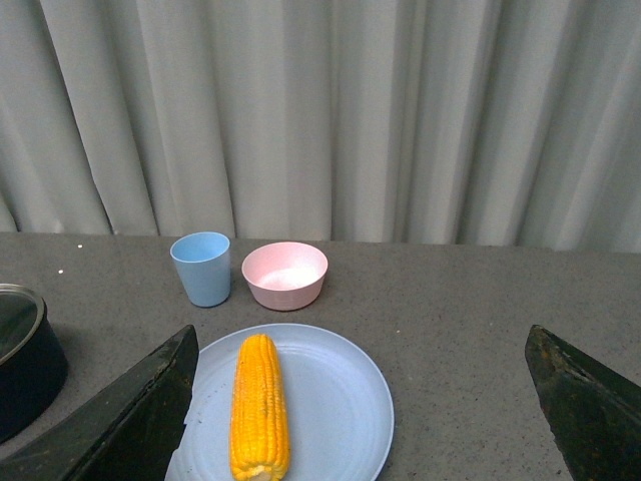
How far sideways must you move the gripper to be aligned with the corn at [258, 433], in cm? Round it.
The lateral move that lines the hand up with the corn at [258, 433] is 6 cm left.
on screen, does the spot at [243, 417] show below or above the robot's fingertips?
In the 2D image, the spot at [243, 417] is below the robot's fingertips.
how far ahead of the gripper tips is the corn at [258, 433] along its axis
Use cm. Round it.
To be level with the corn at [258, 433], the gripper must still advance 13 cm.
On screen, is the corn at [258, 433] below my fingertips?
Yes.
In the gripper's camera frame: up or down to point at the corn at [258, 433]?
To point right at the corn at [258, 433], the image-frame shift for the gripper is down.
